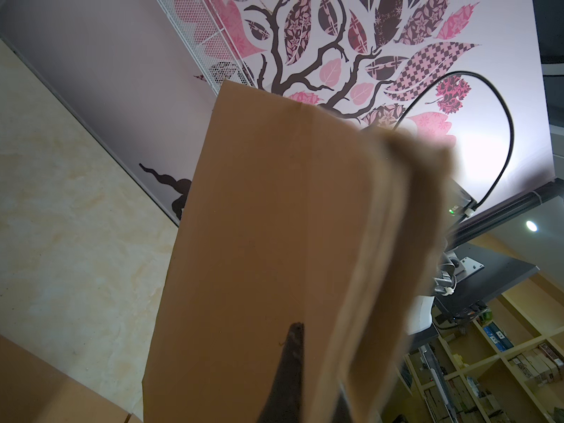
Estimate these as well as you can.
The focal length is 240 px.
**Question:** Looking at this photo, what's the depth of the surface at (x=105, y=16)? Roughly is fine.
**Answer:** 50 cm

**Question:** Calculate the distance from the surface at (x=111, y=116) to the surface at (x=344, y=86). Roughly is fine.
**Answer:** 55 cm

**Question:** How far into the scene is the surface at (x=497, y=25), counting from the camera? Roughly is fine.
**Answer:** 46 cm

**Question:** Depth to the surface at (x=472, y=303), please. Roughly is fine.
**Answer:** 54 cm

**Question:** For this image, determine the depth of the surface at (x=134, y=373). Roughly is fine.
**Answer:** 39 cm

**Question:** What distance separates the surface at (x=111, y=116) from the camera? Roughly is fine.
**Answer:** 58 cm

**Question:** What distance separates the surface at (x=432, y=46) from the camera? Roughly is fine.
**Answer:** 48 cm

